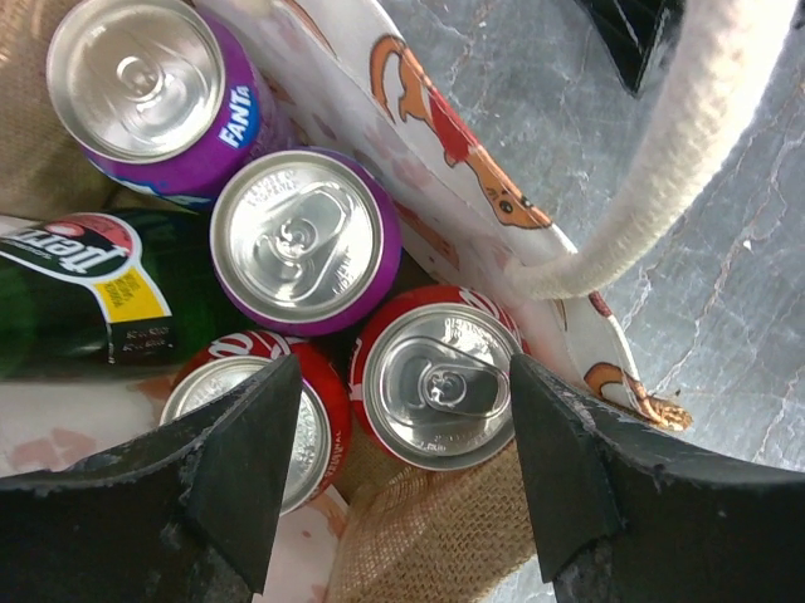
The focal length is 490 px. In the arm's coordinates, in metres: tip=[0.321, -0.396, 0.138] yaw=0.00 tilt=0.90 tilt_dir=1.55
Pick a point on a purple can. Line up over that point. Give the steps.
Purple can: at (299, 239)
Where the gripper would land: (402, 362)
Error right in the image ≈ -0.032 m
Error up in the image ≈ 0.039 m
Image right, in the arm's axes = (cos(yaw), sin(yaw)) = (cos(0.00), sin(0.00)) = (1.000, 0.000)
Image up, in the arm's axes = (-sin(yaw), cos(yaw)) = (0.000, 1.000)
Move = error right * image right + error up * image up = -0.032 * (1.000, 0.000) + 0.039 * (0.000, 1.000) = (-0.032, 0.039) m
Goal = tip + move = (0.321, -0.396) + (-0.032, 0.039) = (0.289, -0.357) m
Distance to move = sqrt((-0.032)^2 + 0.039^2) = 0.050 m
Lined up already (within 0.02 m)? 0.050 >= 0.02, so no
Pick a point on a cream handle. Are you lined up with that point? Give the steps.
Cream handle: at (668, 163)
Where the gripper would land: (402, 362)
Error right in the image ≈ 0.034 m
Error up in the image ≈ 0.035 m
Image right, in the arm's axes = (cos(yaw), sin(yaw)) = (cos(0.00), sin(0.00)) = (1.000, 0.000)
Image up, in the arm's axes = (-sin(yaw), cos(yaw)) = (0.000, 1.000)
Move = error right * image right + error up * image up = 0.034 * (1.000, 0.000) + 0.035 * (0.000, 1.000) = (0.034, 0.035) m
Goal = tip + move = (0.321, -0.396) + (0.034, 0.035) = (0.355, -0.361) m
Distance to move = sqrt(0.034^2 + 0.035^2) = 0.049 m
Lined up (within 0.02 m)? 0.049 >= 0.02, so no
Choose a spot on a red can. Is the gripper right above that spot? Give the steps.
Red can: at (434, 393)
Where the gripper would land: (402, 362)
Error right in the image ≈ 0.010 m
Error up in the image ≈ -0.009 m
Image right, in the arm's axes = (cos(yaw), sin(yaw)) = (cos(0.00), sin(0.00)) = (1.000, 0.000)
Image up, in the arm's axes = (-sin(yaw), cos(yaw)) = (0.000, 1.000)
Move = error right * image right + error up * image up = 0.010 * (1.000, 0.000) + (-0.009) * (0.000, 1.000) = (0.010, -0.009) m
Goal = tip + move = (0.321, -0.396) + (0.010, -0.009) = (0.331, -0.405) m
Distance to move = sqrt(0.010^2 + (-0.009)^2) = 0.013 m
Lined up (within 0.02 m)? 0.013 < 0.02, so yes
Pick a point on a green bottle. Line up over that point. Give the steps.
Green bottle: at (77, 294)
Where the gripper would land: (402, 362)
Error right in the image ≈ -0.090 m
Error up in the image ≈ 0.022 m
Image right, in the arm's axes = (cos(yaw), sin(yaw)) = (cos(0.00), sin(0.00)) = (1.000, 0.000)
Image up, in the arm's axes = (-sin(yaw), cos(yaw)) = (0.000, 1.000)
Move = error right * image right + error up * image up = -0.090 * (1.000, 0.000) + 0.022 * (0.000, 1.000) = (-0.090, 0.022) m
Goal = tip + move = (0.321, -0.396) + (-0.090, 0.022) = (0.231, -0.374) m
Distance to move = sqrt((-0.090)^2 + 0.022^2) = 0.093 m
Lined up already (within 0.02 m)? 0.093 >= 0.02, so no
